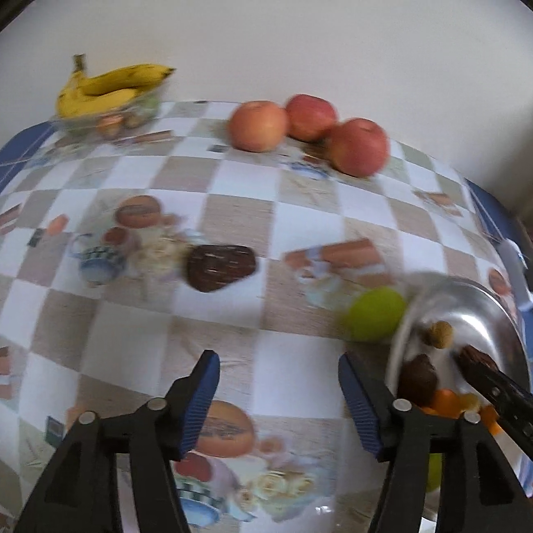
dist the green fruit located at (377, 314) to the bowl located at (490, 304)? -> 0.169 m
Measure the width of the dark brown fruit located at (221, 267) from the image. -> 0.032 m
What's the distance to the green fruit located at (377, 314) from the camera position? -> 0.167 m
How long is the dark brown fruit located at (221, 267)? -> 0.055 m
